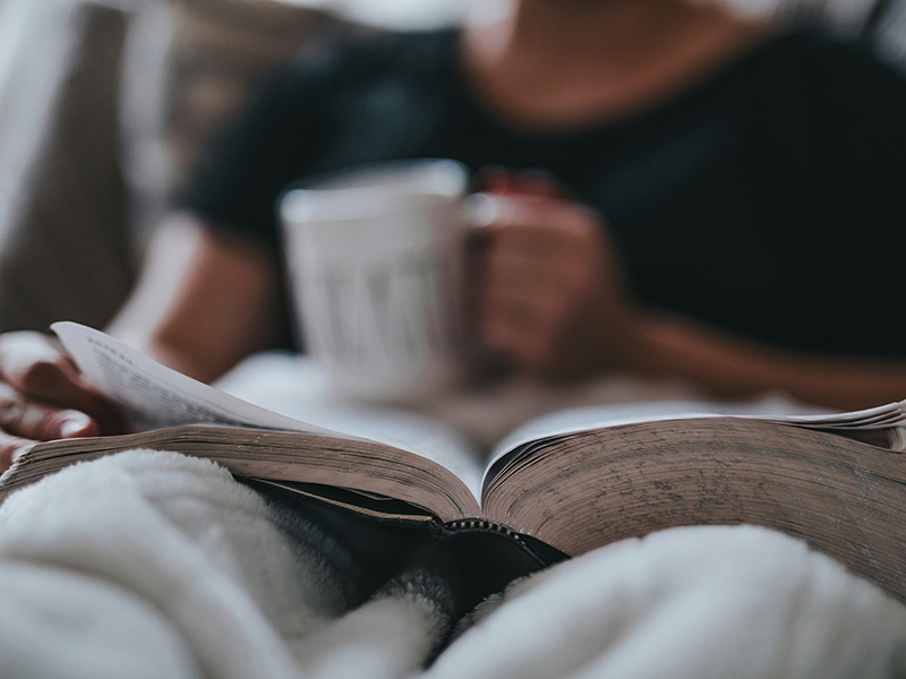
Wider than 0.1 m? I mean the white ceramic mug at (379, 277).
Nope
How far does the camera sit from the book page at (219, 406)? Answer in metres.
0.183 m
